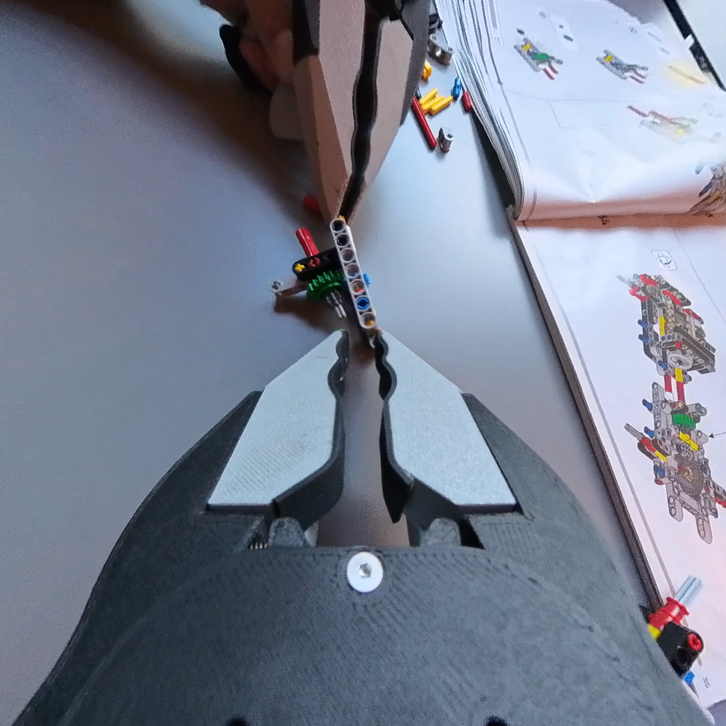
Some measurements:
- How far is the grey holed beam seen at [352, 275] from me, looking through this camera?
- Around 14.6 centimeters
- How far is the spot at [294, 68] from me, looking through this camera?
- Around 13.2 centimeters
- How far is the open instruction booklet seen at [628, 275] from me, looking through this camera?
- Around 20.1 centimeters
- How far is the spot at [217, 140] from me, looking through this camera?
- Around 19.1 centimeters
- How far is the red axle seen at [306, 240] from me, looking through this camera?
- Around 15.8 centimeters
